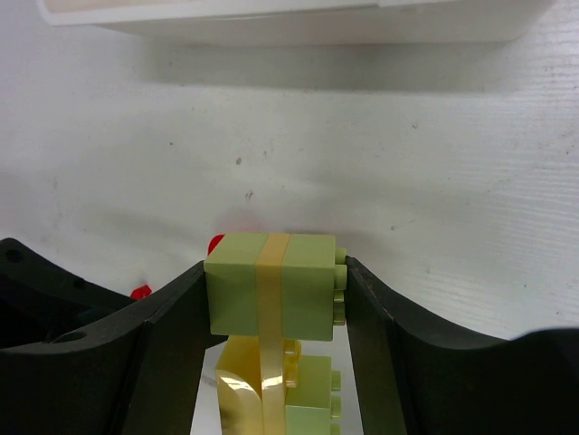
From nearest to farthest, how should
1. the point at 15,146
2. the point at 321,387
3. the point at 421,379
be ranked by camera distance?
the point at 421,379 → the point at 321,387 → the point at 15,146

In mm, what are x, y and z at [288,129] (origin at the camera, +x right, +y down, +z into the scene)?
(-2, -63, 247)

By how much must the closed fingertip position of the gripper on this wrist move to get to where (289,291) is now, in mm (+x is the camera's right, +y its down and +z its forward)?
(4, 7, -18)

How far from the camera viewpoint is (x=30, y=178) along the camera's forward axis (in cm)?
41.0

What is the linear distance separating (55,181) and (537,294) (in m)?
0.45

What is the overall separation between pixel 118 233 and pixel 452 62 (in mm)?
321

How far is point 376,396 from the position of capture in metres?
0.09

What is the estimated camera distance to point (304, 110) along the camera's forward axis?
239 millimetres

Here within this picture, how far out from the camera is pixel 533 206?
19.0 cm

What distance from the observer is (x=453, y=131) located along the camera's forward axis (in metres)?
0.20

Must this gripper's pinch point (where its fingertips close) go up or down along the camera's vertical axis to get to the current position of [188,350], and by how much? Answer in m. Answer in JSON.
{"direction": "down", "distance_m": 0.020}

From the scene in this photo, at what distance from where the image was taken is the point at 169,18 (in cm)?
16.2

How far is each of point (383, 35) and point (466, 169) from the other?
0.282 feet

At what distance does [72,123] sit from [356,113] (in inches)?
11.56

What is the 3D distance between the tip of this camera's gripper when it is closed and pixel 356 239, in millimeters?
103

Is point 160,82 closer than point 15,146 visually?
Yes

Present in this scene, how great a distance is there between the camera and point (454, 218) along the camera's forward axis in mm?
209

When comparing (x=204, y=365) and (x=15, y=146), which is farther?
(x=15, y=146)

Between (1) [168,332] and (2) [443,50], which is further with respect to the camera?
(2) [443,50]

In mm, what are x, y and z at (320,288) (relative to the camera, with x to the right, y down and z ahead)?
(11, 25, 130)

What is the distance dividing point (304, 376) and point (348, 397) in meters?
0.13

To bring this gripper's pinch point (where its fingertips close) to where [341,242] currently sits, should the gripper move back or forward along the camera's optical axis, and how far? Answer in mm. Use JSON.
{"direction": "forward", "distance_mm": 96}

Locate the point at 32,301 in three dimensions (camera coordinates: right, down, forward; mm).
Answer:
(-122, 38, 166)

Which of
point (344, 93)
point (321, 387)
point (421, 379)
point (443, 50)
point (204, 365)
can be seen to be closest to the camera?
point (421, 379)

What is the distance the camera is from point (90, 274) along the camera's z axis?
1.284 ft

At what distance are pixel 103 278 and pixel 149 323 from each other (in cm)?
34.5

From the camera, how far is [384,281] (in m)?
0.24
